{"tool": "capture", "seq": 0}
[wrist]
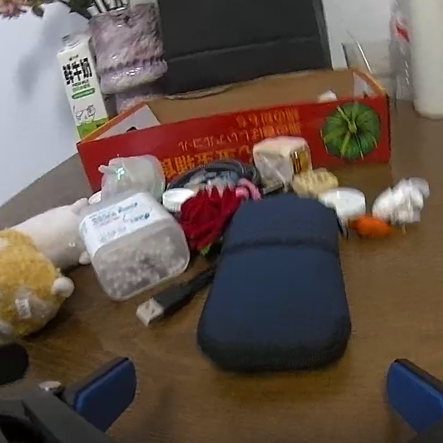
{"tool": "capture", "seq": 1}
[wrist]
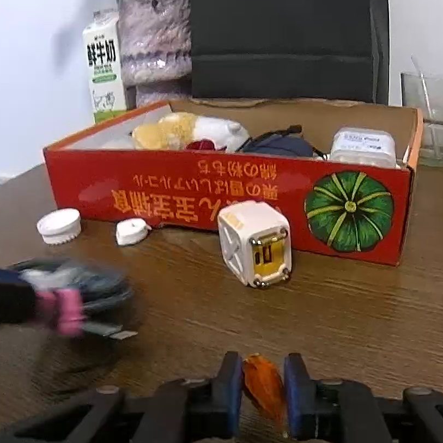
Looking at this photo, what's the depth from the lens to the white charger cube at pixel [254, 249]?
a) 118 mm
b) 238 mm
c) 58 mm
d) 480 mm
b

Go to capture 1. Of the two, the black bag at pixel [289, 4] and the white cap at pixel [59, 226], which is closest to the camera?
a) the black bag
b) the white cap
b

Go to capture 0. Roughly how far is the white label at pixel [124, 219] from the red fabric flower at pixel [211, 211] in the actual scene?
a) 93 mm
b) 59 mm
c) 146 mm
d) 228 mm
b

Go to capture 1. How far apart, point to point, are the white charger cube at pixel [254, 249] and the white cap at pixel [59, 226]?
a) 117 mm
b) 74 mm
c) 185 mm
c

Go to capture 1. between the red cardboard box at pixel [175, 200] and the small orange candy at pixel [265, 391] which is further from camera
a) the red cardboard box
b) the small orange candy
a

